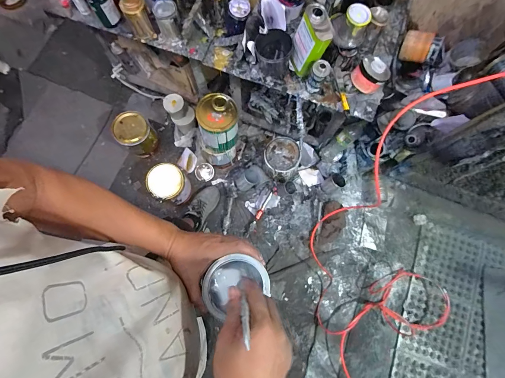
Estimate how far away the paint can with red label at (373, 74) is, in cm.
89.0
